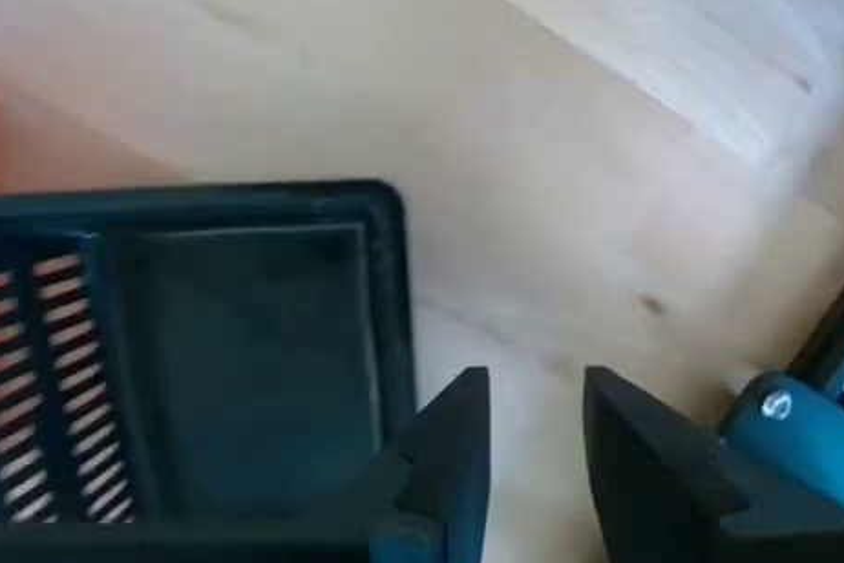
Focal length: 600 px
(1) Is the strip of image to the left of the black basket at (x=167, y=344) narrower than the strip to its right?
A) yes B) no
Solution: A
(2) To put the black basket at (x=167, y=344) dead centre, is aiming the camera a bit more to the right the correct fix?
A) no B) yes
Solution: A
